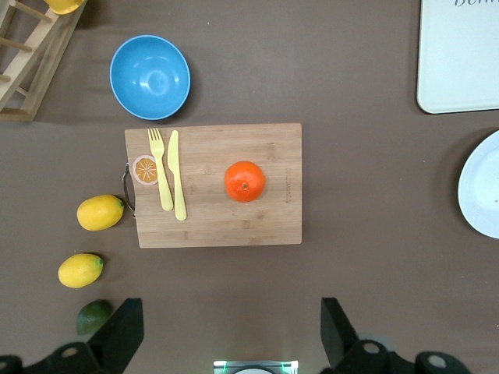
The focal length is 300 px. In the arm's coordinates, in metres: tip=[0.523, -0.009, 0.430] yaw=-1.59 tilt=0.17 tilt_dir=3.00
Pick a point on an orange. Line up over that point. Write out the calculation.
Orange: pixel (245, 178)
Going straight down, the gripper lands at: (250, 171)
Gap right in the picture: about -0.009 m
Gap up in the picture: about -0.012 m
Picture right, in the arm's axes = (cos(yaw), sin(yaw)) = (cos(-1.59), sin(-1.59)) = (-0.019, -1.000)
Picture up, in the arm's axes = (-sin(yaw), cos(yaw)) = (1.000, -0.019)
Move = gap right * picture right + gap up * picture up = -0.009 * (-0.019, -1.000) + (-0.012) * (1.000, -0.019) = (-0.012, 0.009) m
Goal = tip + move = (0.523, -0.009) + (-0.012, 0.009) = (0.511, 0.000) m
Distance to move = sqrt((-0.012)^2 + 0.009^2) = 0.015 m
Lined up before the move (within 0.02 m)? 0.015 < 0.02, so yes
